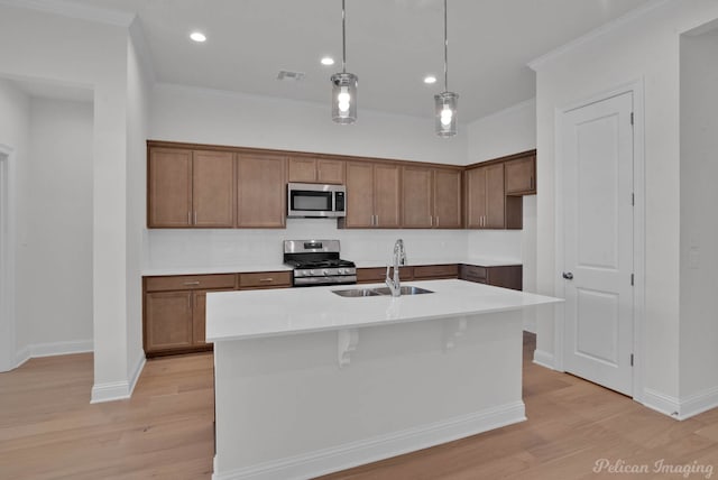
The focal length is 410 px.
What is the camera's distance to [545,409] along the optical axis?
9.36ft

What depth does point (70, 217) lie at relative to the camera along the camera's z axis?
4.21 meters

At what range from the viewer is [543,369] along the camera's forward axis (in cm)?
366

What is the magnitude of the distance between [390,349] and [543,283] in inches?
81.4

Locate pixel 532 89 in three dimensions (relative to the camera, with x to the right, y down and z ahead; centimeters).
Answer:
(190, -166, 448)

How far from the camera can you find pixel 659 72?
9.21 ft

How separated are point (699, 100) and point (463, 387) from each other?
253 centimetres

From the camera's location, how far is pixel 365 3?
9.37 feet

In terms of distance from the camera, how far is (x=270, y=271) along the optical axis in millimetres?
4426

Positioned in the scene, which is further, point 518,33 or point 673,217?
point 518,33

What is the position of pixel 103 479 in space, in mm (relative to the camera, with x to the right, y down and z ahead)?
(-1304, 1223, 2084)

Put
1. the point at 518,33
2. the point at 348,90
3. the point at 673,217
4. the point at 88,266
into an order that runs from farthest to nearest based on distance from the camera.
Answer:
1. the point at 88,266
2. the point at 518,33
3. the point at 673,217
4. the point at 348,90

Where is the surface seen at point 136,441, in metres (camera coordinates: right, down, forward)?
(-1.34, 1.21, 2.46)

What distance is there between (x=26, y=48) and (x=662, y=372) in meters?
4.93

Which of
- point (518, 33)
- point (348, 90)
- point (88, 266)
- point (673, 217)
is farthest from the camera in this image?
point (88, 266)

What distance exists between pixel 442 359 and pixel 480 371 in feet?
1.03

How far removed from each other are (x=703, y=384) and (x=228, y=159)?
4639 mm

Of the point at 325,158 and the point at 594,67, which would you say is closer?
the point at 594,67

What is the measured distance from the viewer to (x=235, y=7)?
9.52 ft

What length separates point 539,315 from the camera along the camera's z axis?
3.81m

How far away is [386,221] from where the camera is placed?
5.32m

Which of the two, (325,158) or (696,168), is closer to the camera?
(696,168)

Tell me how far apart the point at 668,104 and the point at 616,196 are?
69cm
